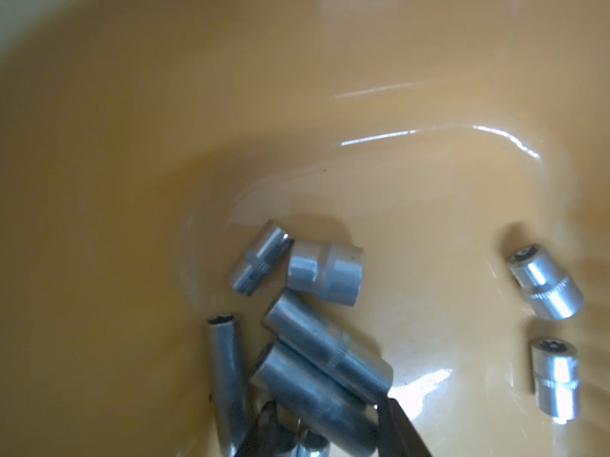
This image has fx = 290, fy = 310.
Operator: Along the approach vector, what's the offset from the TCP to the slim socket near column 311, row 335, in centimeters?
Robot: 0.8 centimeters
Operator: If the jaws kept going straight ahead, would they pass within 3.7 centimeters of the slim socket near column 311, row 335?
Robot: Yes
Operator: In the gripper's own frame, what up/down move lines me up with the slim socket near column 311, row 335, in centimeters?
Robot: Up 2.3 centimeters
